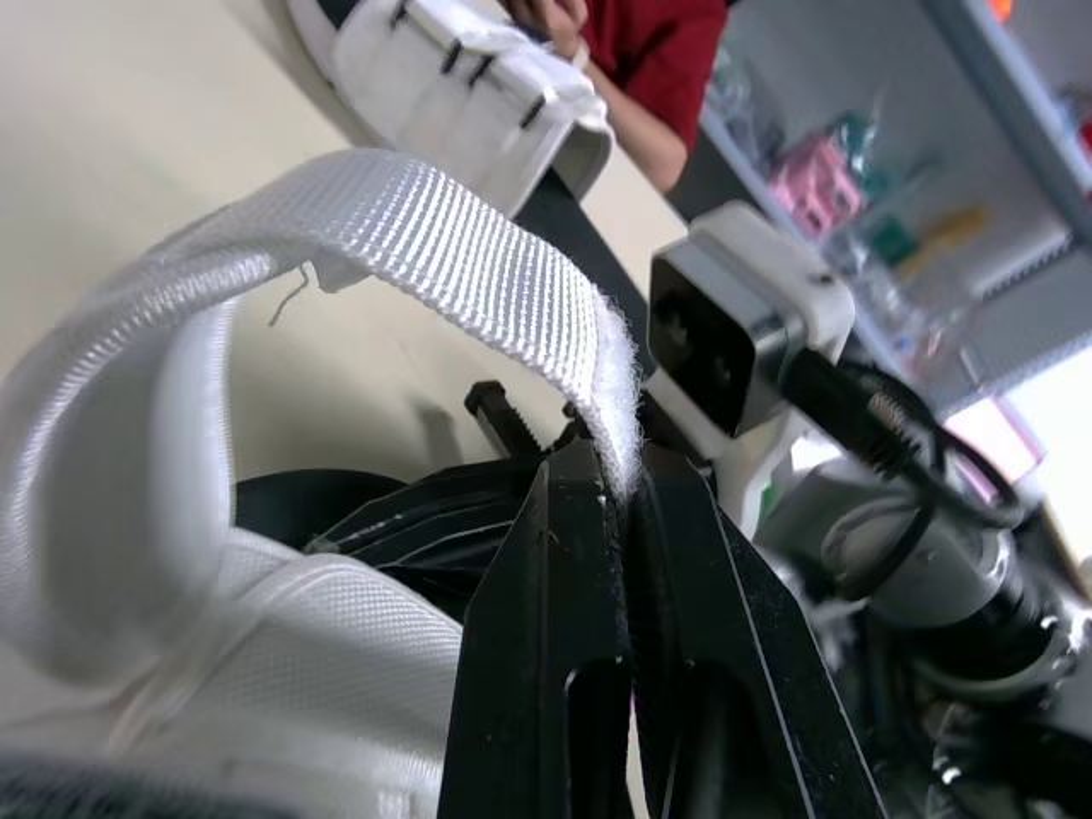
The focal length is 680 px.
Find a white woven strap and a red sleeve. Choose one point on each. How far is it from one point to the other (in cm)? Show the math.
White woven strap: pixel (388, 200), depth: about 7.2 cm
Red sleeve: pixel (669, 81), depth: about 86.1 cm
Gap in the image plane: about 43.7 cm
Depth gap = 86.1 - 7.2 = 78.9 cm
Straight-line distance = sqrt(gap in the image plane^2 + depth gap^2) = sqrt(43.7^2 + 78.9^2) = 90.2 cm
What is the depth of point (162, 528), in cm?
9.5
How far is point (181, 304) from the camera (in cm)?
6.6
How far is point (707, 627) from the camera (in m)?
0.06
